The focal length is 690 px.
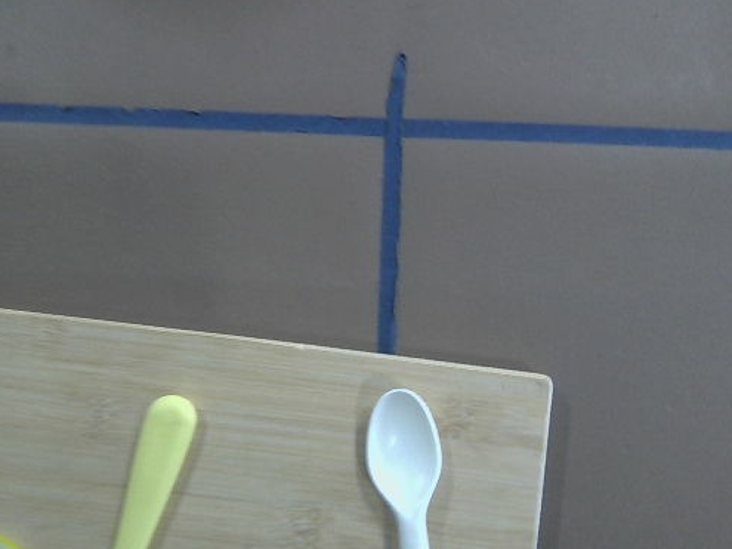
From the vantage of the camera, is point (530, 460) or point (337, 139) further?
point (337, 139)

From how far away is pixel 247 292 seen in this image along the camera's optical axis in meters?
0.336

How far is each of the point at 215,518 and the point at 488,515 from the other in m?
0.125

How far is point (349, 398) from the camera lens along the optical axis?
0.316m

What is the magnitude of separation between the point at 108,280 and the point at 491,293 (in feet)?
0.616

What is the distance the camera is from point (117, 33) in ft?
1.152

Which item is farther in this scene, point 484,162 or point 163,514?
point 484,162

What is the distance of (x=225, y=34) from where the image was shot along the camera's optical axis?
0.353 m

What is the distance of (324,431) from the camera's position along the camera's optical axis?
0.314 m

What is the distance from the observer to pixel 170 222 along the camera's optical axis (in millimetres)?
339

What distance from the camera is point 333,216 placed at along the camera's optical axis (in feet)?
1.124

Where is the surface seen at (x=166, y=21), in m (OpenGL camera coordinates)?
(-0.101, 0.128, -0.353)

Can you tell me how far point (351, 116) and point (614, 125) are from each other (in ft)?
0.437

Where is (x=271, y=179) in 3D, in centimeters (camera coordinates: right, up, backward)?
(-4.7, 4.7, -34.4)

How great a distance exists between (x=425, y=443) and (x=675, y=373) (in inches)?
5.17

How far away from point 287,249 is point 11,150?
0.146 metres

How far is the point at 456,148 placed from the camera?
349mm

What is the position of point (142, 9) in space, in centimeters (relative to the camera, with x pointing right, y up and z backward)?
(-11.3, 13.4, -35.3)

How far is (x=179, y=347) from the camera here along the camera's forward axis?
31.7 centimetres

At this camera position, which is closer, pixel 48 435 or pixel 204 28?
pixel 48 435

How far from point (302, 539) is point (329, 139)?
0.630 ft
